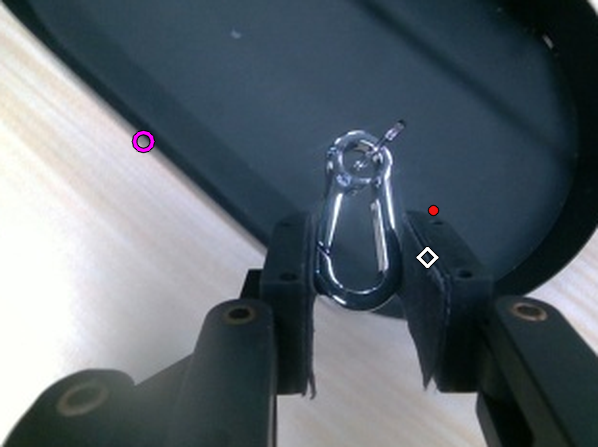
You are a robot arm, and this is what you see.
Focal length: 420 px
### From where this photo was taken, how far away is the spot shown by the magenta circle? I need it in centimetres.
Depth: 18.9 cm.

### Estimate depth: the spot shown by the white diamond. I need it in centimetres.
Roughly 8.2 cm from the viewpoint.

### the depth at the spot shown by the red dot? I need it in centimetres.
Its depth is about 18.2 cm.

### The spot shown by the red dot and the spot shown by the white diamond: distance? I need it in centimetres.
That's roughly 10.6 cm.

